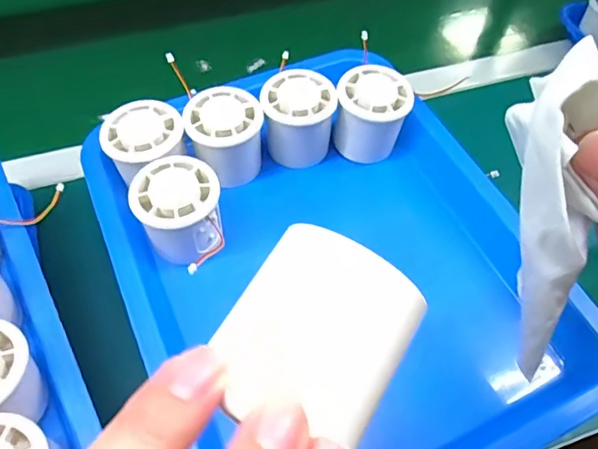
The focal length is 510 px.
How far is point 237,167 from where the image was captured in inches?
14.98

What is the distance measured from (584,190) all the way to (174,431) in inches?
6.36

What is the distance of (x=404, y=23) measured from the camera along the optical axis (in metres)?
1.162

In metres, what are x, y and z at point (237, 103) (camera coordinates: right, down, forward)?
(-0.045, -0.088, 0.377)

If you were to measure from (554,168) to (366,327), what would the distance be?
0.284 ft

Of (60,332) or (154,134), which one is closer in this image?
(60,332)

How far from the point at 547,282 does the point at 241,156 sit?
23.5 centimetres

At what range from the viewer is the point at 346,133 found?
397mm

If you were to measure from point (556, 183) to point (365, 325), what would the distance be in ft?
0.282

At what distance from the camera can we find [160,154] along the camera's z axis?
0.351 m

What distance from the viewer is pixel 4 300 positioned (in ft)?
1.087

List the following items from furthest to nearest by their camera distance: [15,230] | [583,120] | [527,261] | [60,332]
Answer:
[15,230], [60,332], [527,261], [583,120]

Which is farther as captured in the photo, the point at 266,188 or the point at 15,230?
the point at 266,188

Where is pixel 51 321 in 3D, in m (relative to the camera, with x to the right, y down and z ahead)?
(-0.150, 0.059, 0.313)

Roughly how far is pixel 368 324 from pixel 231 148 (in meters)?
0.249

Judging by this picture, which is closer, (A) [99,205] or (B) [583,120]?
(B) [583,120]

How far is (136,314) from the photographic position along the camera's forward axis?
31.4 centimetres

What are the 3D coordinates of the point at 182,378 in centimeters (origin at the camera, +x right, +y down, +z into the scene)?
(-2.8, 3.7, 12.5)

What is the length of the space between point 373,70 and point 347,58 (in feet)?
0.180

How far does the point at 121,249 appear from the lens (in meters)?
0.338

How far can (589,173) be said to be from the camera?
182 millimetres

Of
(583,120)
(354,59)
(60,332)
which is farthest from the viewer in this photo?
(354,59)

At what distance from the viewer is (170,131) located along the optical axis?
0.361 m
